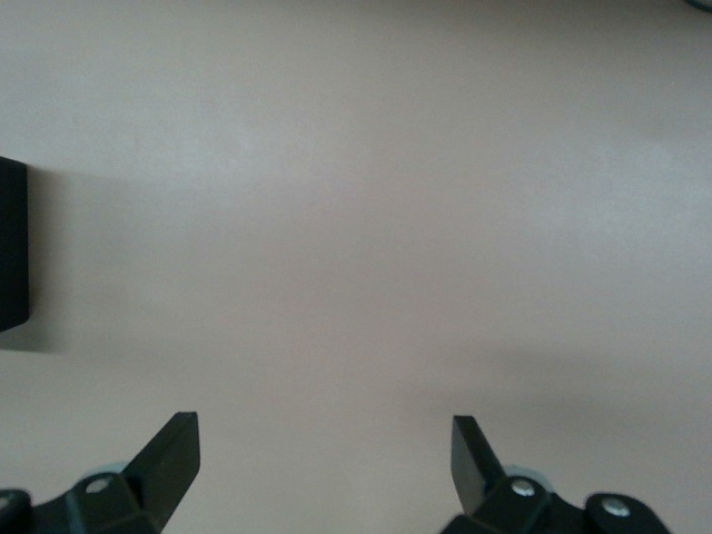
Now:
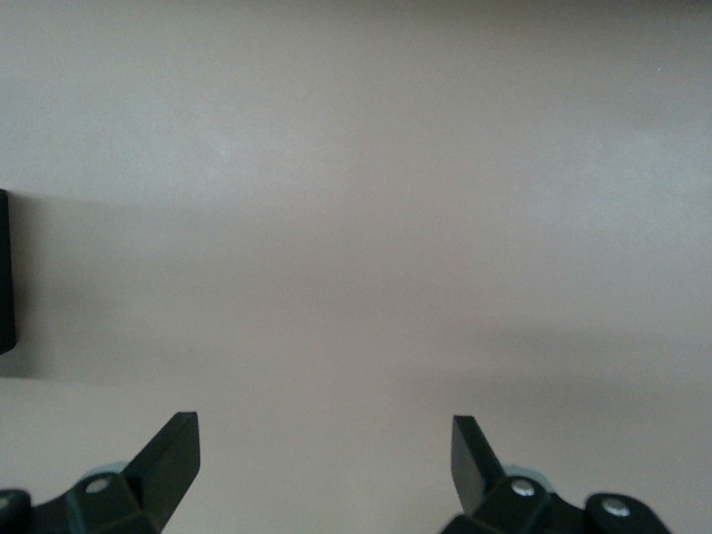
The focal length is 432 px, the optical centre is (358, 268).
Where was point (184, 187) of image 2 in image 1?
[204, 172]
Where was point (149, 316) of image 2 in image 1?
[162, 299]
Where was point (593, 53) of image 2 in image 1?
[611, 65]
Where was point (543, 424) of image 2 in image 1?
[546, 425]
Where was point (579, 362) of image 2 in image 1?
[584, 364]
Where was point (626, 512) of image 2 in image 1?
on the gripper
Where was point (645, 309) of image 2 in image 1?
[651, 316]
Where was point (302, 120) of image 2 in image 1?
[325, 113]
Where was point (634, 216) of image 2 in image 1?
[644, 224]
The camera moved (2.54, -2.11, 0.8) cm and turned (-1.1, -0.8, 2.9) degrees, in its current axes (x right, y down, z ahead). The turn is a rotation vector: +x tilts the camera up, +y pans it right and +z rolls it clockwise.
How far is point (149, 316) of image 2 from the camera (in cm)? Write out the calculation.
Match in image 1: (162, 299)
Lens distortion: small
Without the rotation = (162, 299) rotated by (1.1, 0.8, -2.9) degrees = (171, 300)
Parallax in x = 171 - 149 = 22 px
Pixels from centre = 171 - 358 = -187 px
Depth = (focal length * move right - pixels from centre * move ahead) / parallax = (432 * 2.54 - (-187) * 0.8) / 22 = (1097.28 - (-149.6)) / 22 = 1246.88 / 22 = 56.7 cm
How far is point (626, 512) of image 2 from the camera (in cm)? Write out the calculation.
Match in image 1: it moves with the camera, so can't triangulate
Depth by eye: about 9.3 cm
